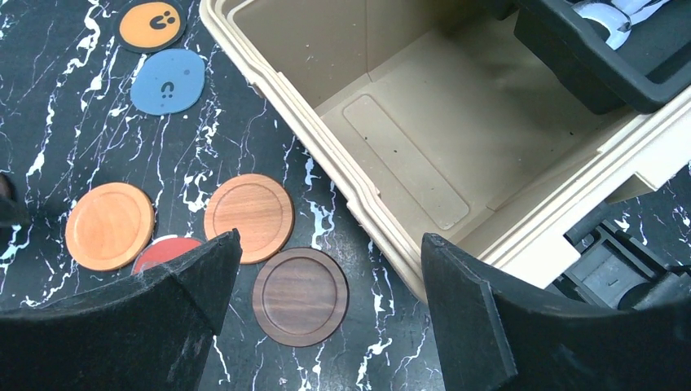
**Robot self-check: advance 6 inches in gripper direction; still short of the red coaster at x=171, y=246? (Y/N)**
N.

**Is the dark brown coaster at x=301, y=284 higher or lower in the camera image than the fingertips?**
Lower.

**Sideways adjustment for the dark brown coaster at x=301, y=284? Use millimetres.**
33 to the left

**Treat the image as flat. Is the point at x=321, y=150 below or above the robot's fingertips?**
Above.

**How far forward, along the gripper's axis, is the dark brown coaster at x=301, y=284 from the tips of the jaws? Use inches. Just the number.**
2.7

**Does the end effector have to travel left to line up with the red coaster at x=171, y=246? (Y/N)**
Y.

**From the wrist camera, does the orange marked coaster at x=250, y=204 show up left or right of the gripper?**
left

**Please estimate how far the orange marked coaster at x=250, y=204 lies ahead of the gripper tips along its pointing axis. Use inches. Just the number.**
5.5

